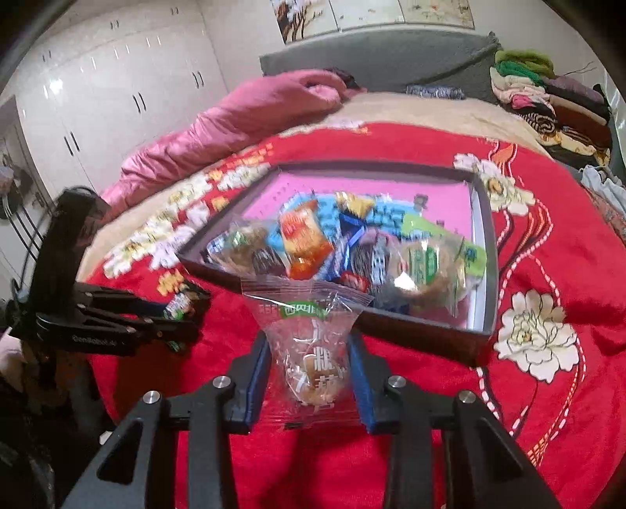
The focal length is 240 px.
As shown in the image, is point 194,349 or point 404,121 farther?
point 404,121

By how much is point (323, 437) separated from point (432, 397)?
0.263 ft

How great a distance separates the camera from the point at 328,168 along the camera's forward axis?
333 millimetres

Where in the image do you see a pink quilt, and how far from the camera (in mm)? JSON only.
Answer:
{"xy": [235, 117], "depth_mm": 650}

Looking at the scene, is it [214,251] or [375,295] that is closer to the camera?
[375,295]

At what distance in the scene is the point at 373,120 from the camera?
2.056ft

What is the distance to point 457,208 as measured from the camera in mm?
219

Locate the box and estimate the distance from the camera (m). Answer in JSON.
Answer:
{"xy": [485, 234], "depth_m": 0.172}

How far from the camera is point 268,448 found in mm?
120

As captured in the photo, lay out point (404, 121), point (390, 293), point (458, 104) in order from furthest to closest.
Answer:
point (458, 104) > point (404, 121) > point (390, 293)

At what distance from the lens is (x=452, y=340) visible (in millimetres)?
119

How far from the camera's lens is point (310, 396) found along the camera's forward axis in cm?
10.0

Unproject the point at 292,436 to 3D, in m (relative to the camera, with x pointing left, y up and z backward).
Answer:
(0.011, -0.100, -0.124)

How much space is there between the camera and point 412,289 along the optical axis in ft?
0.407

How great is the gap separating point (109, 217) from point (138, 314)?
761mm

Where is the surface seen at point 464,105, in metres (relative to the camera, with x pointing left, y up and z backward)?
(-0.790, 0.861, -0.809)

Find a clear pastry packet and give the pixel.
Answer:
(309, 341)

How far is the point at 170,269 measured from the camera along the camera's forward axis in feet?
0.840

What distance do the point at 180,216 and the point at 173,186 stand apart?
16.50 inches

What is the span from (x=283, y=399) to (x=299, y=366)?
0.019 m

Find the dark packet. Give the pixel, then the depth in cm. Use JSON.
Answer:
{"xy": [184, 302], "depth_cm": 19.8}
